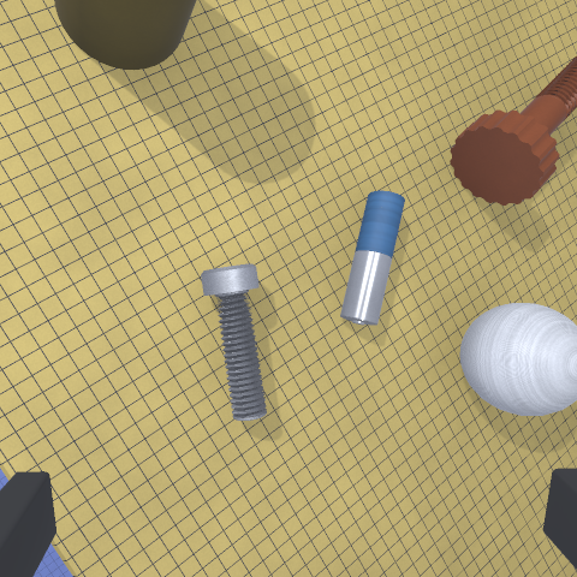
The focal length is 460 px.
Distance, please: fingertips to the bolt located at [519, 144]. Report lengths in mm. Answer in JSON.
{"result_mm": 210}
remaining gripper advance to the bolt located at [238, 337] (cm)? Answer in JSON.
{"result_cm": 11.2}
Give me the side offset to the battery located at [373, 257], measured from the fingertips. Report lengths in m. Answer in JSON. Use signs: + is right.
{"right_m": 0.053}
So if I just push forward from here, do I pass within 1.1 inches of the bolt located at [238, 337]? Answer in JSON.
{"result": true}
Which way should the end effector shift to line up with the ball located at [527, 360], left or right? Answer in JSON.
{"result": "right"}
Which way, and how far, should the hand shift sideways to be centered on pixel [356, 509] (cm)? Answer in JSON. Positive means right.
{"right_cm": 4.9}
